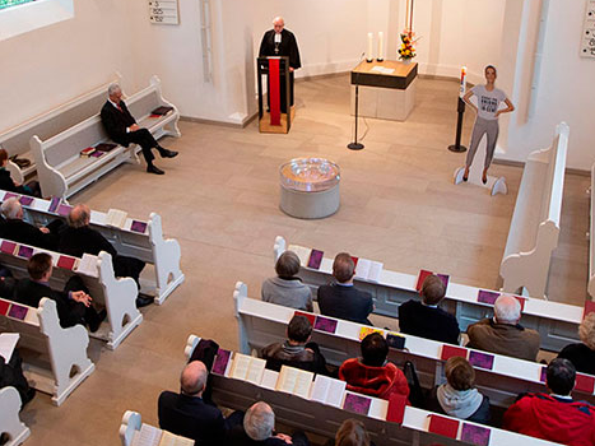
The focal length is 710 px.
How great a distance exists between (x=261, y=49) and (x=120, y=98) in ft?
8.45

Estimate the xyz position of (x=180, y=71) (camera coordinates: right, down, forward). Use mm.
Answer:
(-1794, -2286, 10771)

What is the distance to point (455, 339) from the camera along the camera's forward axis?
493 centimetres

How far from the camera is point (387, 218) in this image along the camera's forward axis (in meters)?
8.09

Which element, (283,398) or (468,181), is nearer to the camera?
(283,398)

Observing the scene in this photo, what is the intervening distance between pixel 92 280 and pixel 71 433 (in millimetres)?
1275

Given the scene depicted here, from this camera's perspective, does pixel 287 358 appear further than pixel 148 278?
No

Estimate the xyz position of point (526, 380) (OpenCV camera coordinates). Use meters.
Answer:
(1.35, 0.94, 4.29)

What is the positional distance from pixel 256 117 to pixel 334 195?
3680mm

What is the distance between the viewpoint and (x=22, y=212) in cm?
633

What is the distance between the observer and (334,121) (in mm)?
11134

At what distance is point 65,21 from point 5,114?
1.57 m

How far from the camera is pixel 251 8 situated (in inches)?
417

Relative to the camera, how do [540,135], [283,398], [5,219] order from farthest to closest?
[540,135] → [5,219] → [283,398]

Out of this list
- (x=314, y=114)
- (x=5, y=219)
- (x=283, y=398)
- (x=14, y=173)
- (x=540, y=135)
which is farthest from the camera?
(x=314, y=114)

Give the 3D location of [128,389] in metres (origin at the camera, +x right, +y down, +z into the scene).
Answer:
(-1.30, 1.27, 5.32)

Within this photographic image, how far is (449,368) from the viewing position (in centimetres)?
401

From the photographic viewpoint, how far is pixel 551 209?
20.6 feet

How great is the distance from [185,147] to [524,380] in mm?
6868

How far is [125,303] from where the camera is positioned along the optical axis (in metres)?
5.89

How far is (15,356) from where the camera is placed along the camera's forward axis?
4.92m

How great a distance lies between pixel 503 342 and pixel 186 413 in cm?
209

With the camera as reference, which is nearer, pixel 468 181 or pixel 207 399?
pixel 207 399
